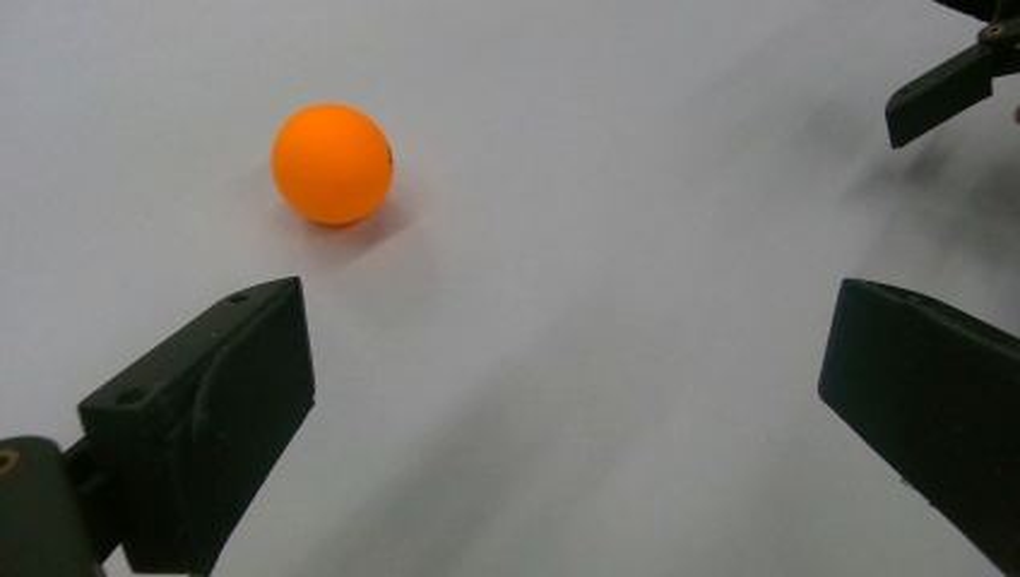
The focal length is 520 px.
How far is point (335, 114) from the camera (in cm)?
17.1
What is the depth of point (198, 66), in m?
0.233
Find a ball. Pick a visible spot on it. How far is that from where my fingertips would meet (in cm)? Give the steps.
Where the fingertips would meet: at (556, 298), depth ~ 11.2 cm
Ball: at (335, 164), depth ~ 16.7 cm
Forward = object depth - fingertip depth = 16.7 - 11.2 = 5.5 cm
Right of the fingertips ~ -6.6 cm
Down from the fingertips ~ -4.2 cm
Straight-line distance = sqrt(forward**2 + right**2 + down**2) = sqrt(5.5**2 + (-6.6)**2 + (-4.2)**2) = 9.6 cm
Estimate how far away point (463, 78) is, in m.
0.250
